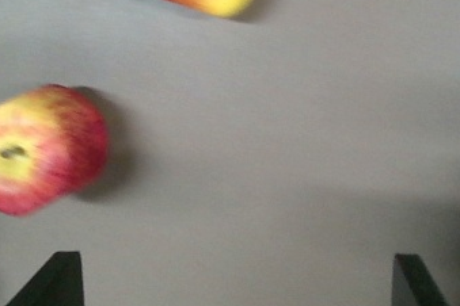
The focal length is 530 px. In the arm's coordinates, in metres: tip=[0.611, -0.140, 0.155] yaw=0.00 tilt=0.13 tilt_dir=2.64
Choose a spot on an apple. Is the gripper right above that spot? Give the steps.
Apple: pixel (31, 150)
Going straight down, the gripper lands at: (283, 175)
Offset right in the picture ≈ -0.128 m
Offset up in the picture ≈ 0.026 m
Picture right, in the arm's axes = (cos(yaw), sin(yaw)) = (cos(0.00), sin(0.00)) = (1.000, 0.000)
Picture up, in the arm's axes = (-sin(yaw), cos(yaw)) = (0.000, 1.000)
Move = offset right × picture right + offset up × picture up = -0.128 × (1.000, 0.000) + 0.026 × (0.000, 1.000) = (-0.128, 0.026) m
New position = tip + move = (0.611, -0.140) + (-0.128, 0.026) = (0.483, -0.114) m
Length of the move = √((-0.128)² + 0.026²) = 0.131 m
Lined up (within 0.02 m)? 0.131 ≥ 0.02, so no
